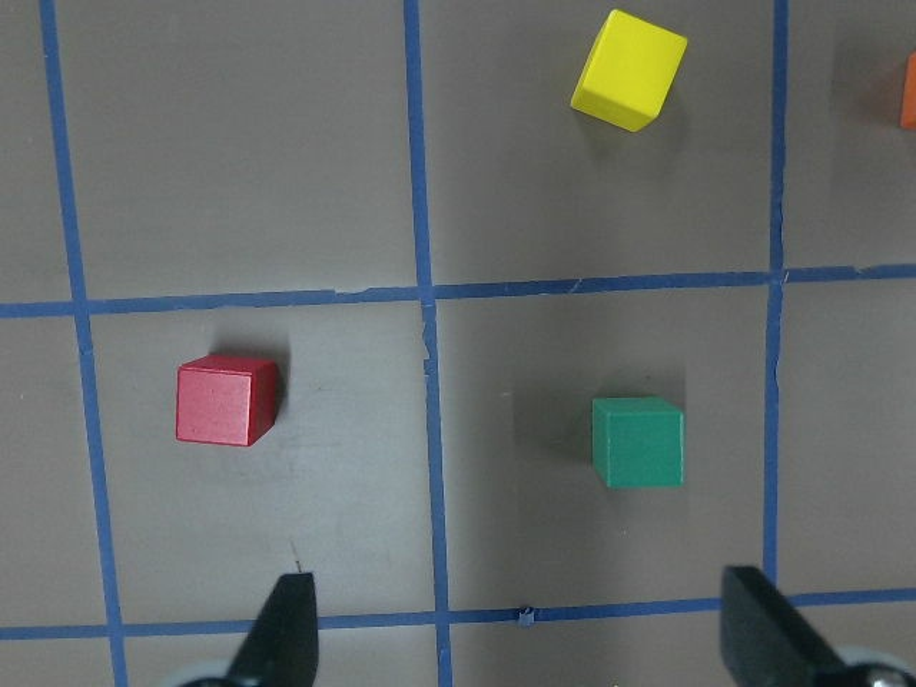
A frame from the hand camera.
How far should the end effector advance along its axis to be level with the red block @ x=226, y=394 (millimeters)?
257 mm.

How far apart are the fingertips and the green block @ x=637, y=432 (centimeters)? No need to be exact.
About 28 cm from the green block @ x=637, y=432.

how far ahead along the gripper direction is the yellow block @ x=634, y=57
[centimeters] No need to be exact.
Close to 26 cm.

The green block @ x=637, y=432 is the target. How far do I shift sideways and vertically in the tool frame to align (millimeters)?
It's 98 mm to the right and 28 mm down in the gripper's frame.

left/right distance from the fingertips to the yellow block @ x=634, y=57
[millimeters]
Roughly 88 mm to the right.

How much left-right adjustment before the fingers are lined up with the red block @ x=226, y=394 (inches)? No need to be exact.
Roughly 6 in to the left.

